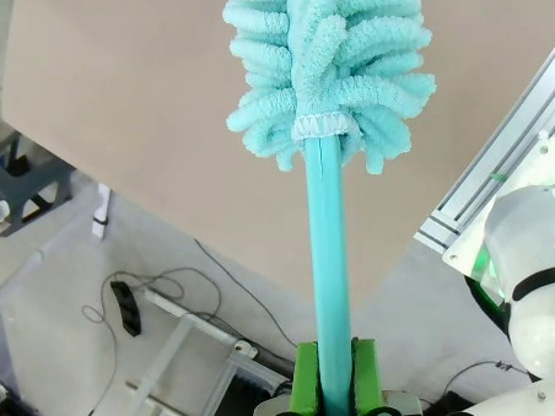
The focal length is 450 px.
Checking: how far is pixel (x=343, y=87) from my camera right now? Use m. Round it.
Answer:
0.11 m
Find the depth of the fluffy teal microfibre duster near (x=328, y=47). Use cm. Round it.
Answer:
11 cm
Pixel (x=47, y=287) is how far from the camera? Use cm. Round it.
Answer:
238 cm
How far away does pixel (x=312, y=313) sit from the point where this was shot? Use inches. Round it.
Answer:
70 in
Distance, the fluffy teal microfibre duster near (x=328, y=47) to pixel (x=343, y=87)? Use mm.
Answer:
12 mm
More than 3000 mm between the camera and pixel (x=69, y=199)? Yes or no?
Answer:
No
